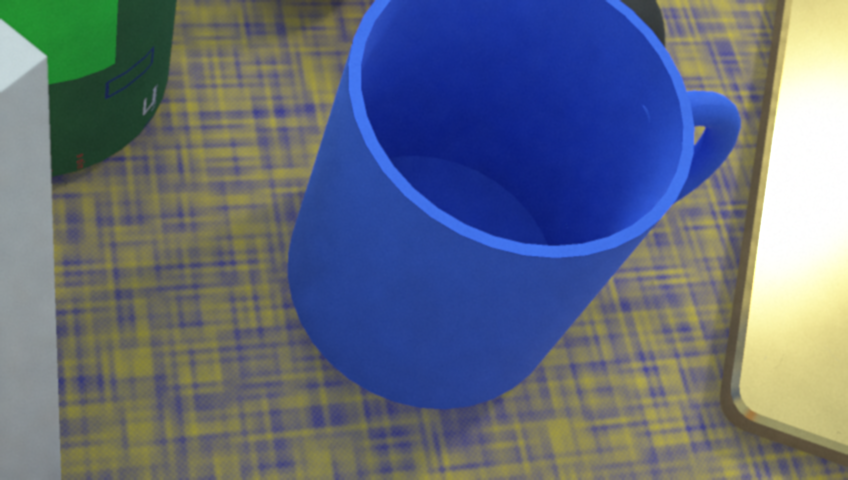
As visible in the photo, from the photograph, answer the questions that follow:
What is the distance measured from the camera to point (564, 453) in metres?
0.382

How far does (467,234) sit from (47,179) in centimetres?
13.4

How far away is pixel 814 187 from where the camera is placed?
0.439 meters

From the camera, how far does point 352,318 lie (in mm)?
349

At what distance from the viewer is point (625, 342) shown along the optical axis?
15.97 inches

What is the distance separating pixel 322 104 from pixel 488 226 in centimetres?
6.9

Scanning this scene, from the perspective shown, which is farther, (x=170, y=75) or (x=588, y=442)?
(x=170, y=75)

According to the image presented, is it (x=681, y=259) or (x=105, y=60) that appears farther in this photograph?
(x=681, y=259)

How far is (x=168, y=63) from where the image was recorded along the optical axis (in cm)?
39.0

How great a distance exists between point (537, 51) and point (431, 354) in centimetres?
9.2

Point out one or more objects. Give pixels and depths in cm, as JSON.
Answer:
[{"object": "mug", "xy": [501, 162], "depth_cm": 40.8}]

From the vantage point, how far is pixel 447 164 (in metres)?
0.416

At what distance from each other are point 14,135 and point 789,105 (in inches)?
13.89

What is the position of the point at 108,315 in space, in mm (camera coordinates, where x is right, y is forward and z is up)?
(-92, 368, -22)

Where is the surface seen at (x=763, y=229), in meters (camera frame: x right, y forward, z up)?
(0.115, 0.425, 0.004)

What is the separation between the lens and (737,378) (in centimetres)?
39.6

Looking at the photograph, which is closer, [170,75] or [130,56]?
[130,56]

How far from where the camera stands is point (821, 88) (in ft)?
1.515
